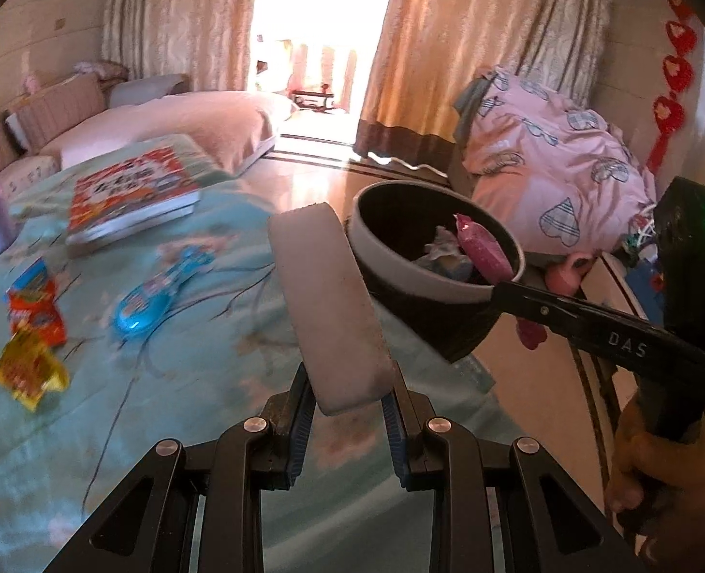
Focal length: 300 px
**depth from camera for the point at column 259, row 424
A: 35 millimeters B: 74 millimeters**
B

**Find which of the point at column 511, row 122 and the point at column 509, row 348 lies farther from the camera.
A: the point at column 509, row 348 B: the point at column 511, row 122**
B

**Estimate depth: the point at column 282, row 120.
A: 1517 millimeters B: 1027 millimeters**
A

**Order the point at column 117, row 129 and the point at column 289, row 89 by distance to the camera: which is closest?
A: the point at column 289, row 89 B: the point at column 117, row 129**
B

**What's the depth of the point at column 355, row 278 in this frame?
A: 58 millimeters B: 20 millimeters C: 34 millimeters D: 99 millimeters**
D

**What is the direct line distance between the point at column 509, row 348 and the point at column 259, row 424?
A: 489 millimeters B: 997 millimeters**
B

